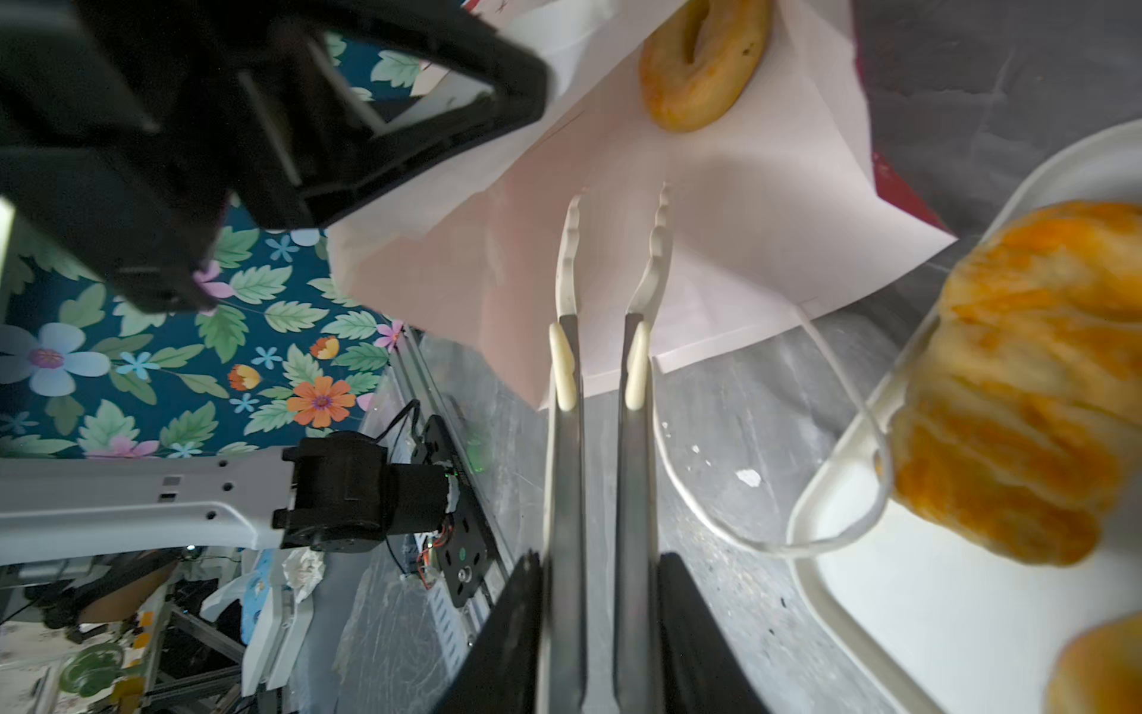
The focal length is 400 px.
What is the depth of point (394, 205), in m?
0.135
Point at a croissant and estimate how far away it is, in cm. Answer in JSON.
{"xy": [1017, 422], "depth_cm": 12.6}
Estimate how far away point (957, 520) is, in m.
0.134
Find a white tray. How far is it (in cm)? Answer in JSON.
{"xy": [953, 623], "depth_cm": 15.6}
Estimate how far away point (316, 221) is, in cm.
11.4
